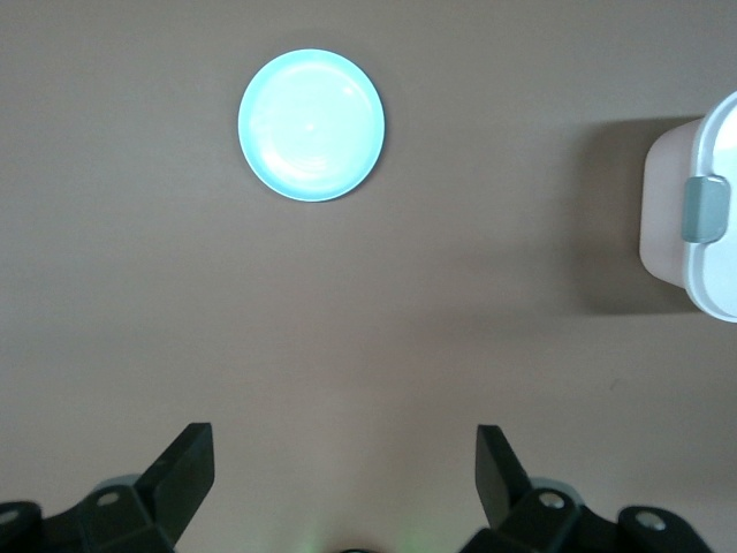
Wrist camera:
Tell me the gap between the fingertips and the white lidded box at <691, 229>. I need it in centimeters. Just the number.
44.8

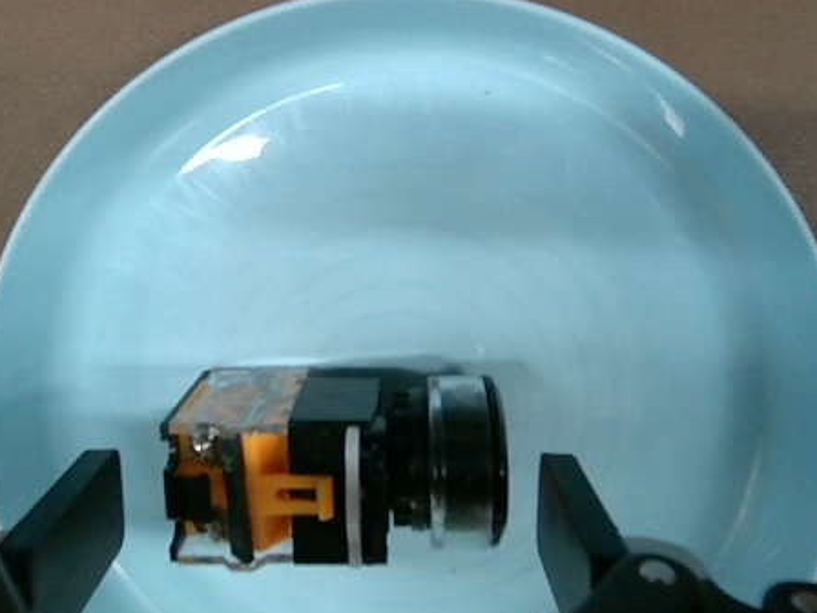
Tell me the gap between the fingertips and the orange switch at <336, 469>. I need it in centimeters. Just the number.
3.5

